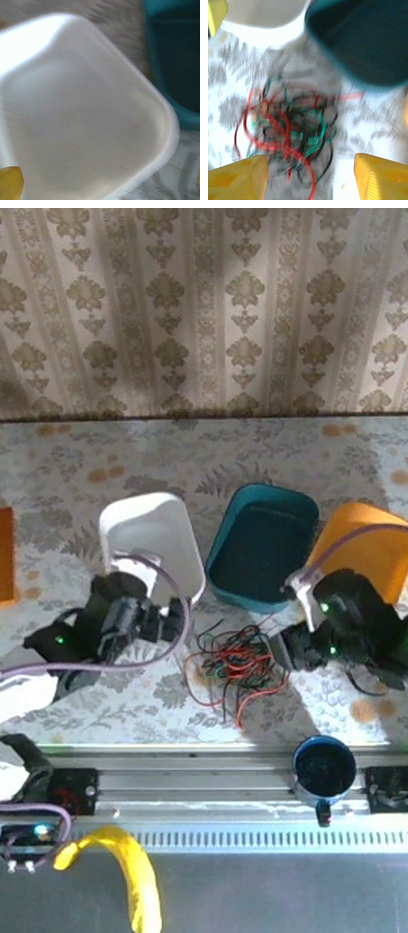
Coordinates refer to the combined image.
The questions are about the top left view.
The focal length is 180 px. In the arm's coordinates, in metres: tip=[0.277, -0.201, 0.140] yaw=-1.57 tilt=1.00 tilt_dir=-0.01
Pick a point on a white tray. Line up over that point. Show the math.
White tray: pixel (73, 131)
Spot straight below the gripper: (110, 196)
Error right in the picture ≈ -0.046 m
Error up in the picture ≈ 0.077 m
Picture right, in the arm's axes = (cos(yaw), sin(yaw)) = (cos(-1.57), sin(-1.57)) = (0.001, -1.000)
Picture up, in the arm's axes = (-sin(yaw), cos(yaw)) = (1.000, 0.001)
Move = error right × picture right + error up × picture up = -0.046 × (0.001, -1.000) + 0.077 × (1.000, 0.001) = (0.077, 0.046) m
New position = tip + move = (0.277, -0.201) + (0.077, 0.046) = (0.354, -0.155) m
Length of the move = √(0.077² + 0.046²) = 0.090 m
Lined up before moving (within 0.02 m)? 0.090 ≥ 0.02, so no
